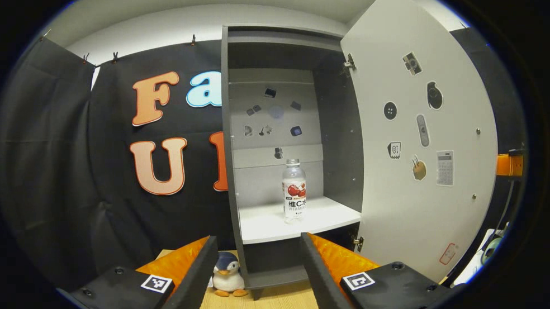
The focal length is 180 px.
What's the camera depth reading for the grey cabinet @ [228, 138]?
Around 34.8 cm.

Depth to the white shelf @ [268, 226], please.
Around 44.9 cm.

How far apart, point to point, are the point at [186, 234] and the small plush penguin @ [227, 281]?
Around 44.7 cm.

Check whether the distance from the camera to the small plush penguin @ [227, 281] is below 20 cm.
No.

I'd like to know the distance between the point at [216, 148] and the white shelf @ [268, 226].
Around 48.8 cm.

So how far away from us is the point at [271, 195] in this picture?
Around 67.3 cm.

